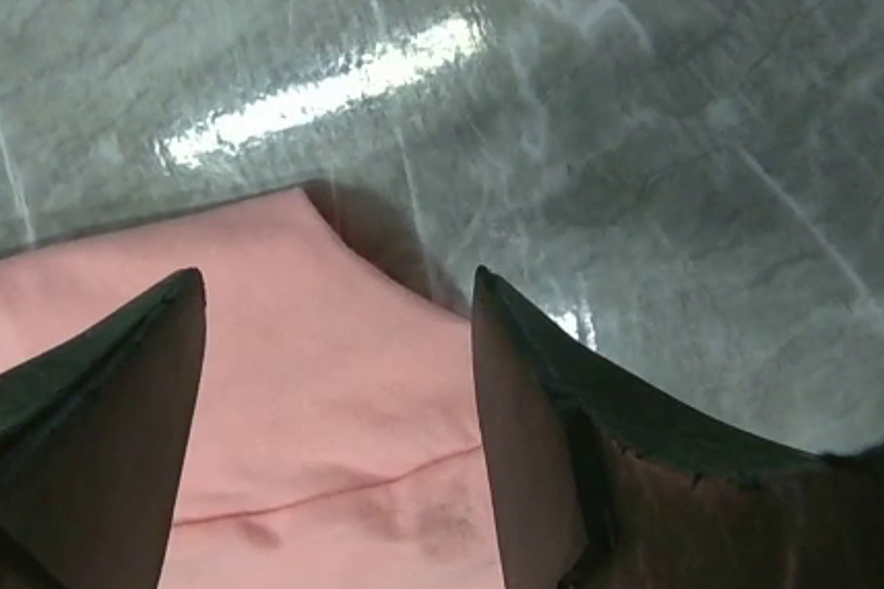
[request] How far apart are the jaw tips and the pink cloth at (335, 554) in millimetres?
[reply] 102
